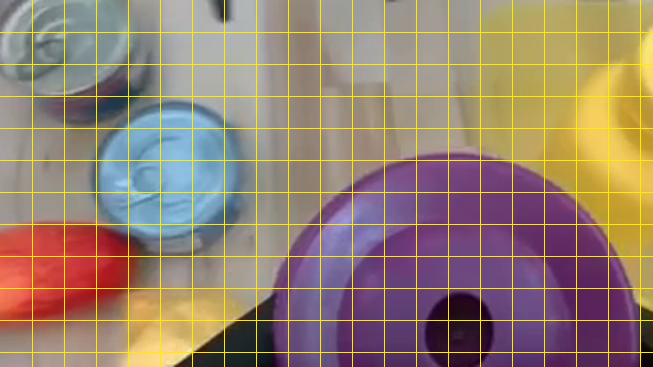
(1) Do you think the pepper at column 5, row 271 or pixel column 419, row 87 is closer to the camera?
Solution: pepper at column 5, row 271
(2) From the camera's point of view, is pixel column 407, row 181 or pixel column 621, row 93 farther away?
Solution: pixel column 621, row 93
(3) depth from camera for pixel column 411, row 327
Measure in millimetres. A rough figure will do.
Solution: 68
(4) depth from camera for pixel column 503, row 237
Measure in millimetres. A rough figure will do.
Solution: 71
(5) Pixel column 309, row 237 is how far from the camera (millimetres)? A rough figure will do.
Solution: 85
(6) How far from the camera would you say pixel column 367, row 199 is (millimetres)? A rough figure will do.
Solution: 84
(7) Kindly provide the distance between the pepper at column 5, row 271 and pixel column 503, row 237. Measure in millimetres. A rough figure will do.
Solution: 326
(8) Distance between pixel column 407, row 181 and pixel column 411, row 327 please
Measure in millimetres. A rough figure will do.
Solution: 22
